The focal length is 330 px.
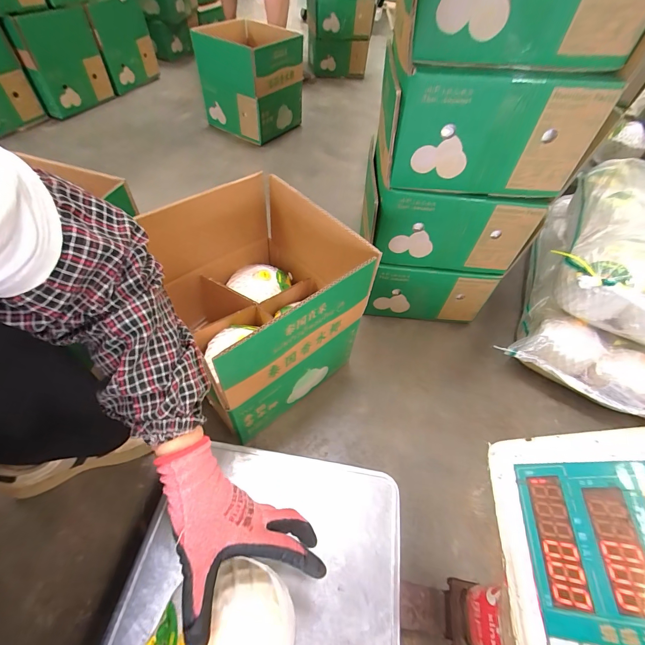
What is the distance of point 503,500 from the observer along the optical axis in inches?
10.55

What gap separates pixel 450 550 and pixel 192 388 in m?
0.482

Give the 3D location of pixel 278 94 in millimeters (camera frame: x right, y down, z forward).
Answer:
(-157, -822, 1197)

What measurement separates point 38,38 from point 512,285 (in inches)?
65.42

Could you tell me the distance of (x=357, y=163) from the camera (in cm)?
123.4

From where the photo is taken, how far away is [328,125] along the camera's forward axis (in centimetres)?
143.7

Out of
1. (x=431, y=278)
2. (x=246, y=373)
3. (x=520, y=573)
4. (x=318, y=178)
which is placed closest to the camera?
(x=520, y=573)

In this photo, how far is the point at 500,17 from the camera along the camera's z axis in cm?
38.9

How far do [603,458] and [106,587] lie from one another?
2.008ft

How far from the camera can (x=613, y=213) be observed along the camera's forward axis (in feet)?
2.275

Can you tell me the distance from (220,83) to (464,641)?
4.914 feet

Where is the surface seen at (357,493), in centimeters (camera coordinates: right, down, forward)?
(5.2, 25.3, 49.3)

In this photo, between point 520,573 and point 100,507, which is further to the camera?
point 100,507

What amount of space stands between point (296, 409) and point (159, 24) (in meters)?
1.960

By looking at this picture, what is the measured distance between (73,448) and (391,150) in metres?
0.611

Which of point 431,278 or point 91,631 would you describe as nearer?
point 91,631

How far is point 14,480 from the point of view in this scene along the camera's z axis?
46.3 cm

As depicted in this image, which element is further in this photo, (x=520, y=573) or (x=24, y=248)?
(x=520, y=573)

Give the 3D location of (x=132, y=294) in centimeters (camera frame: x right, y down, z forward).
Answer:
(-16.6, -2.5, 29.0)

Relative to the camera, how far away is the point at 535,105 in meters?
0.434

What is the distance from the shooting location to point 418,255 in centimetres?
64.3

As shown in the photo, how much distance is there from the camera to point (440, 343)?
0.757 m

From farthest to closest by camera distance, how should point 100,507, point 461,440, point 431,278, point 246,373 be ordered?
1. point 431,278
2. point 461,440
3. point 100,507
4. point 246,373
